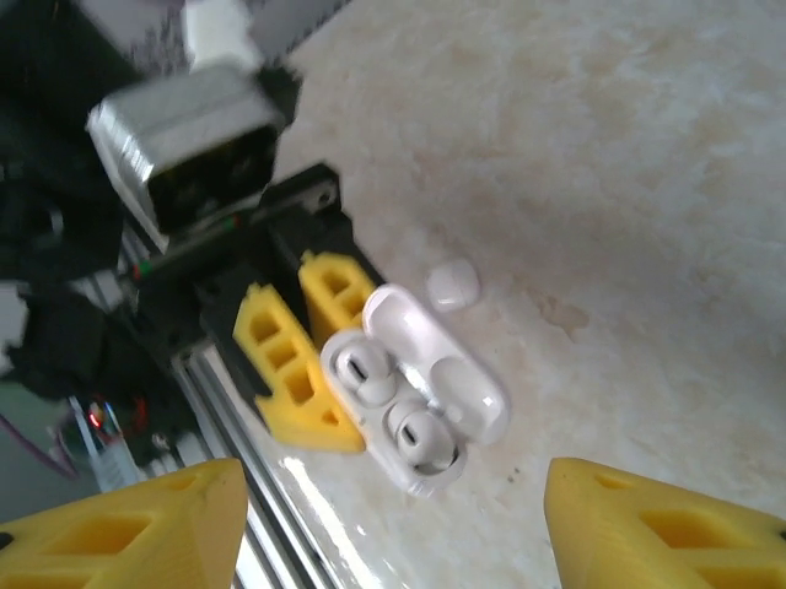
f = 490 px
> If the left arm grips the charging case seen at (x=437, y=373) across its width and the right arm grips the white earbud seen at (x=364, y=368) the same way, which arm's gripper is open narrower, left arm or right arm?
right arm
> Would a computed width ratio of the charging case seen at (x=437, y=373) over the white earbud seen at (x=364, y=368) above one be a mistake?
no
